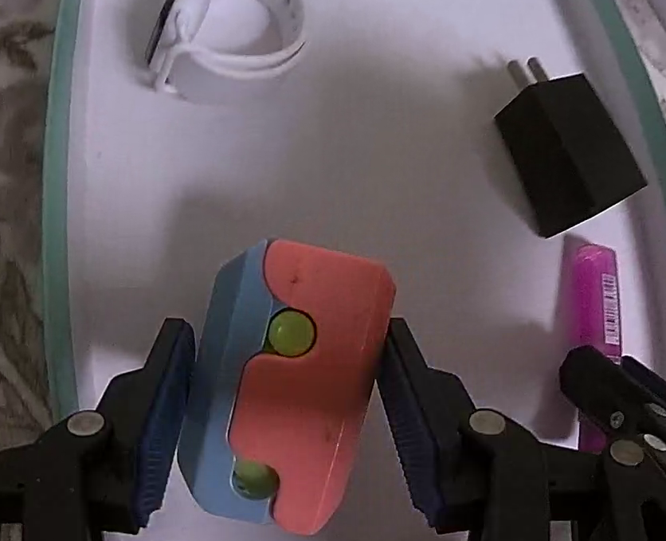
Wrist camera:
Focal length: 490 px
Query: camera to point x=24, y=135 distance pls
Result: 130 mm.
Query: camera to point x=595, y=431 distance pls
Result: 148 mm.
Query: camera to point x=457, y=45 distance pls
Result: 180 mm.
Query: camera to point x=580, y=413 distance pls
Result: 159 mm.
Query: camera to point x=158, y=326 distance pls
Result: 133 mm.
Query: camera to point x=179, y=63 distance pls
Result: 121 mm.
